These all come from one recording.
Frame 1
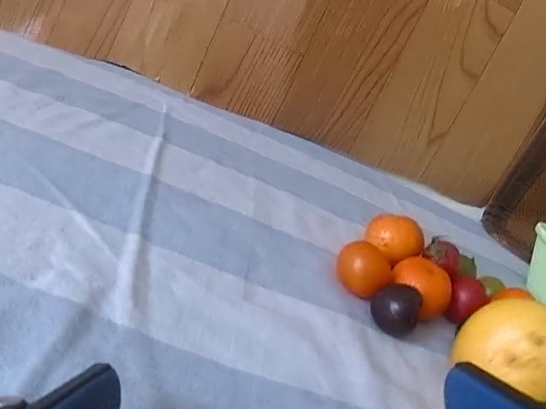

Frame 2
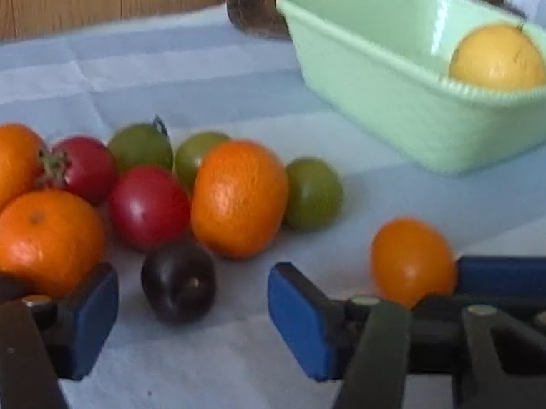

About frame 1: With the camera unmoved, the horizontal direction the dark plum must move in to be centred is left.
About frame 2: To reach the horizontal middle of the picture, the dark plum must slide right.
